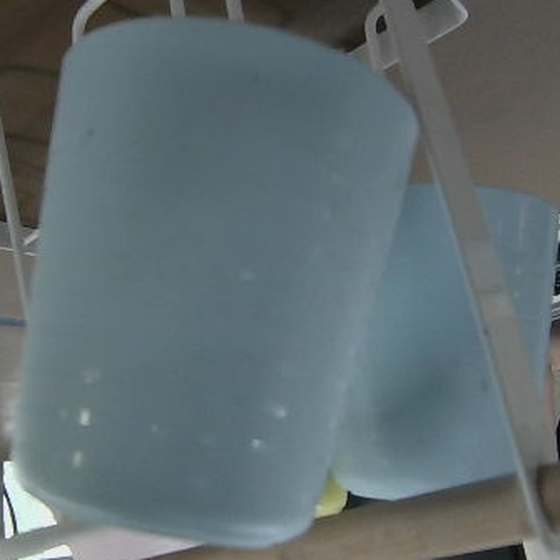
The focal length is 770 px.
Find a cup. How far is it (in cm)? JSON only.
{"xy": [231, 157], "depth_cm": 12.9}
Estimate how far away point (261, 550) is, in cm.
19.1
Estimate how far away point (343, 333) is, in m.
0.142
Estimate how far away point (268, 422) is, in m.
0.129
